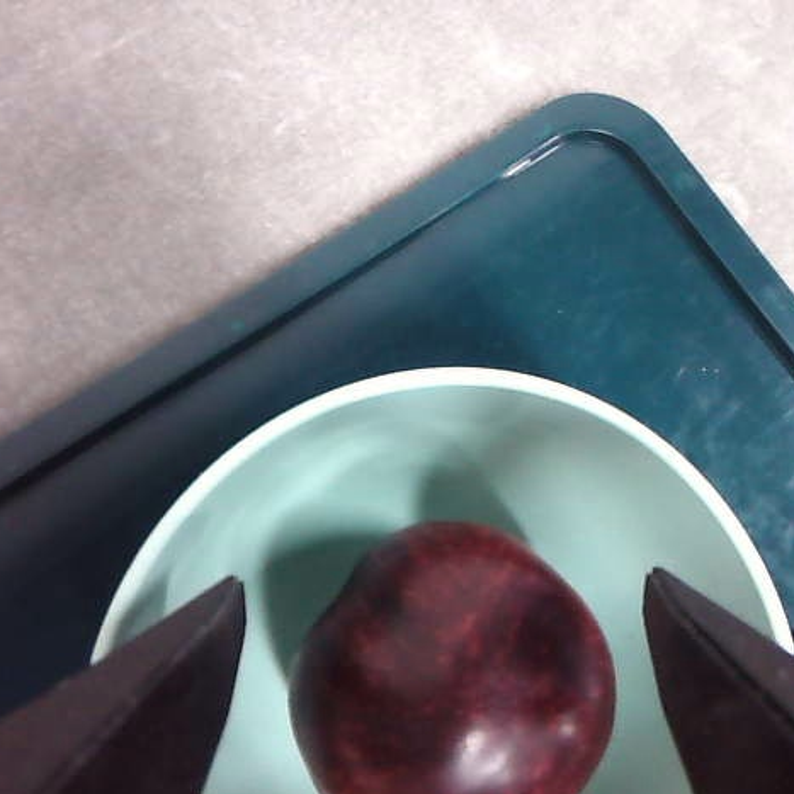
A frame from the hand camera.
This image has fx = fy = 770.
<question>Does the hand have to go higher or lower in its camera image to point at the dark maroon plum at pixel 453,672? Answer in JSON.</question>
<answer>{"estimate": "down"}</answer>
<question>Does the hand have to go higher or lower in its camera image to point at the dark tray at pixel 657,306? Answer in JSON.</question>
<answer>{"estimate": "up"}</answer>
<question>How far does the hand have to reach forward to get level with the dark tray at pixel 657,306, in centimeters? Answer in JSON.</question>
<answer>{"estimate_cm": 10.5}</answer>
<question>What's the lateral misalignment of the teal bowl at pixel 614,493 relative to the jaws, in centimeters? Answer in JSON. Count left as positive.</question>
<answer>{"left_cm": -3.4}</answer>
